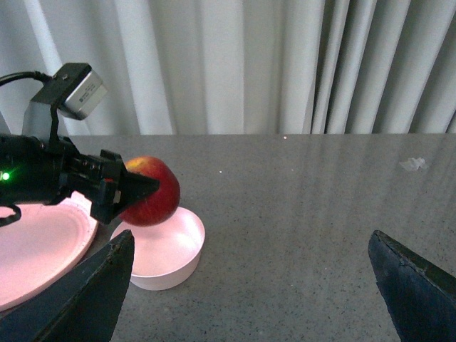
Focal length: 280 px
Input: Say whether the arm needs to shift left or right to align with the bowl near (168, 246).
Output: Left
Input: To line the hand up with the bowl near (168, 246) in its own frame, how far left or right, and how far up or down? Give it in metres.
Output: 0.094 metres to the left, 0.220 metres down
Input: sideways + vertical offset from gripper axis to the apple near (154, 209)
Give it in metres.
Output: 0.098 metres to the left, 0.138 metres down
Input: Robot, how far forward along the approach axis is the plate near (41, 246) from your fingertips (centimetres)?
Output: 22.2 centimetres
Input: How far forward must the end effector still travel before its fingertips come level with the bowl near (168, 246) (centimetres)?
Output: 22.2 centimetres
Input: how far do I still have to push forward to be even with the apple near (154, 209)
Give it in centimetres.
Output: 19.8 centimetres
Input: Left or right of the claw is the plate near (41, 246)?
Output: Left
